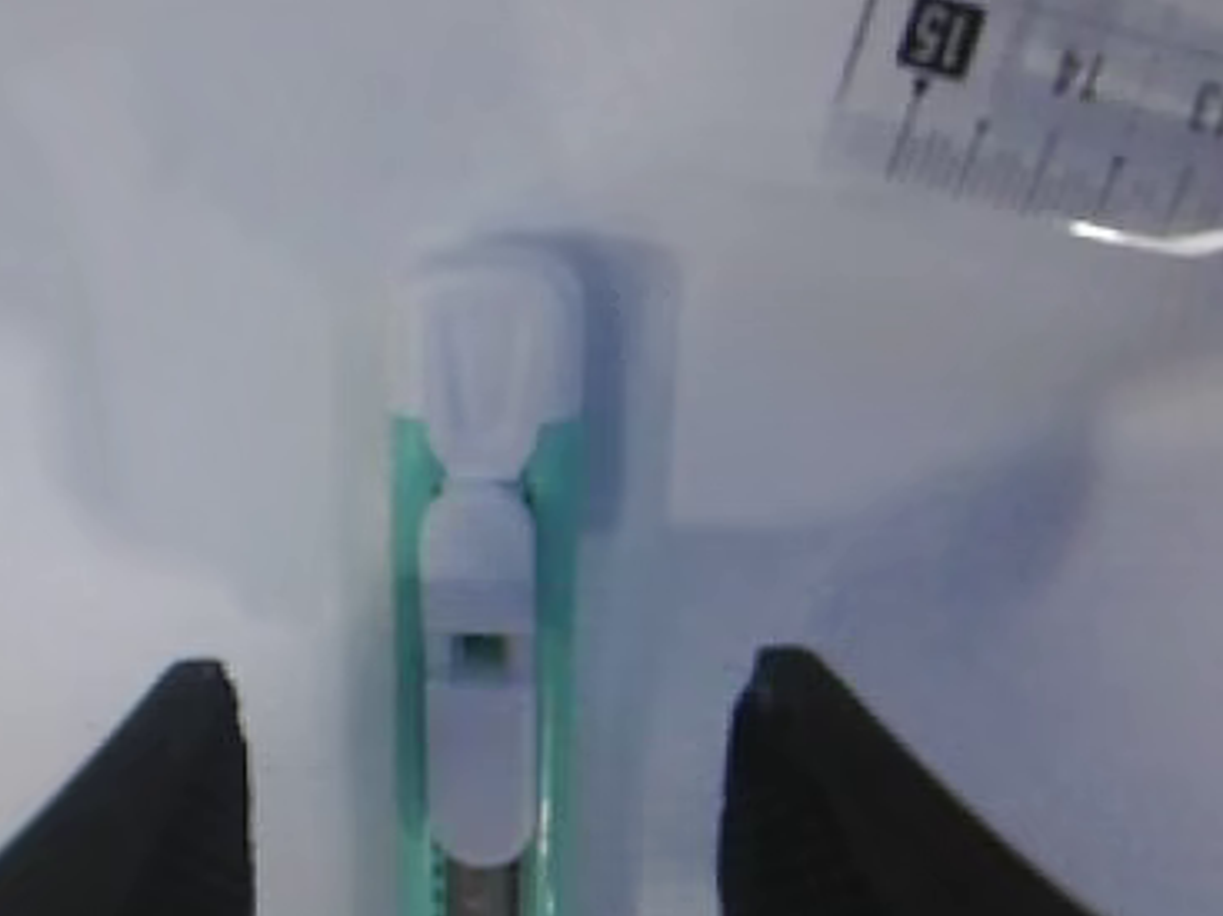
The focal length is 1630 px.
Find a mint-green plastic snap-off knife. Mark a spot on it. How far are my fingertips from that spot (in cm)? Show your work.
Where the fingertips would meet: pixel (473, 704), depth ≈ 12.1 cm
Mint-green plastic snap-off knife: pixel (488, 374), depth ≈ 13.0 cm
Ahead = object depth − fingertip depth = 13.0 − 12.1 = 0.9 cm
Right of the fingertips ≈ 0.1 cm
Down from the fingertips ≈ -2.4 cm
Straight-line distance = √(ahead² + right² + down²) = √(0.9² + 0.1² + (-2.4)²) = 2.6 cm
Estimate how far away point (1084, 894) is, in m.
0.146
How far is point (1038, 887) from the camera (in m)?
0.086
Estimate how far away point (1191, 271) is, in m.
0.132
